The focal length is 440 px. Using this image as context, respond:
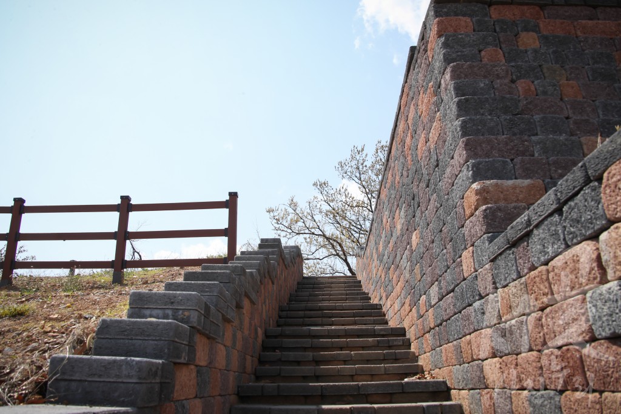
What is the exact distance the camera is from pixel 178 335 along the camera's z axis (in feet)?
8.43

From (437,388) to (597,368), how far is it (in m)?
2.30

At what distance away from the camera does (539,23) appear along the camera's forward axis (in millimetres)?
3795

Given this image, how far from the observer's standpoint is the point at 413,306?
5.12 meters

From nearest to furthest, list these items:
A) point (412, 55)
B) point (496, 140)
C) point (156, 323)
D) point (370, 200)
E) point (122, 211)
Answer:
point (156, 323), point (496, 140), point (412, 55), point (122, 211), point (370, 200)

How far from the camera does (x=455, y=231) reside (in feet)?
11.7

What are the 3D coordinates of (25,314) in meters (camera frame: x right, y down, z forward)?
(-3.19, 1.20, 4.91)

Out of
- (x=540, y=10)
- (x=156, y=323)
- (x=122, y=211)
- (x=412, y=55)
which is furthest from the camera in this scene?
(x=122, y=211)

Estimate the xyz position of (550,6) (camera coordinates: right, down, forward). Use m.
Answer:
(2.11, -1.76, 3.88)

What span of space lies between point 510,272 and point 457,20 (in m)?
2.26

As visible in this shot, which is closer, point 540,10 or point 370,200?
point 540,10

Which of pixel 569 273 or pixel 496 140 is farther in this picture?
pixel 496 140

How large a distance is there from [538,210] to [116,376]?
229cm

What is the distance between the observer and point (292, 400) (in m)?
4.29

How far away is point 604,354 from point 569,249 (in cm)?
47

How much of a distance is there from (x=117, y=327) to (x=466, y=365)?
8.56ft

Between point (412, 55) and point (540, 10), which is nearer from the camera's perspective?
point (540, 10)

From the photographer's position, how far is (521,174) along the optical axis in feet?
10.4

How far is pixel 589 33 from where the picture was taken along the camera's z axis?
379 centimetres

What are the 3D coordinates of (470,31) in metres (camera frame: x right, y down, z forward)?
(1.35, -1.48, 3.71)

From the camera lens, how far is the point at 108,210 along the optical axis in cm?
752

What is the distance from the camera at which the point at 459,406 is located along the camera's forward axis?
12.1 feet

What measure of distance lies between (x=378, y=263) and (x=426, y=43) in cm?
438
